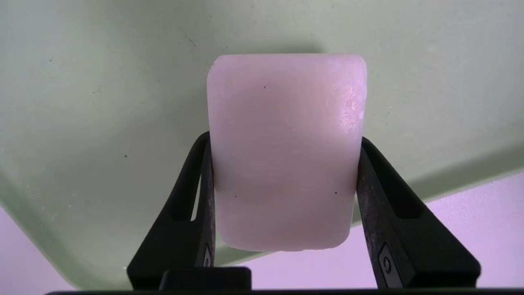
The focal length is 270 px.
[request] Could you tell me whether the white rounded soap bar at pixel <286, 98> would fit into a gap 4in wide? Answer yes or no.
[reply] yes
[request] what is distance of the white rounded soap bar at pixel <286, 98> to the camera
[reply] 10cm
